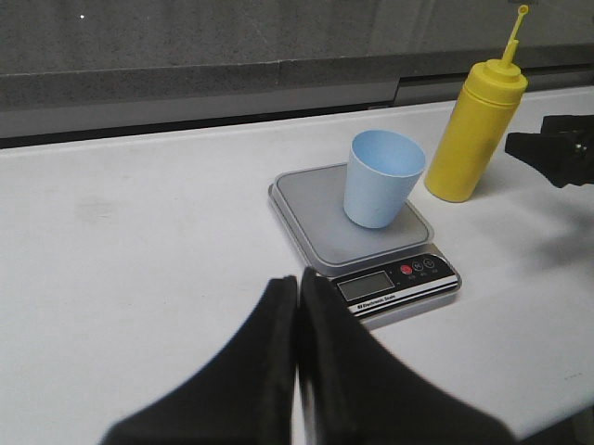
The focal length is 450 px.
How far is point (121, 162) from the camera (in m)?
0.56
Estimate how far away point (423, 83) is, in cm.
75.9
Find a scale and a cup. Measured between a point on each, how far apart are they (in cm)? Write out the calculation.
Scale: pixel (391, 273), depth ≈ 45.8 cm
Cup: pixel (386, 161), depth ≈ 47.8 cm
Offset in the image plane ≈ 11.5 cm
Depth offset = 47.8 - 45.8 = 2.0 cm
Distance = sqrt(offset in the image plane^2 + depth offset^2) = sqrt(11.5^2 + 2.0^2) = 11.7 cm
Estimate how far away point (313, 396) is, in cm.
8.8
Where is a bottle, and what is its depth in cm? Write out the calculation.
Pixel: (489, 97)
Opposite edges: (439, 197), (517, 41)
Apparent span = sqrt((517 - 439)^2 + (197 - 41)^2) = 174 px
Actual span ≈ 20.1 cm
Distance from the camera = focal length * actual span / apparent span = 450 * 20.1 / 174 = 52.0 cm
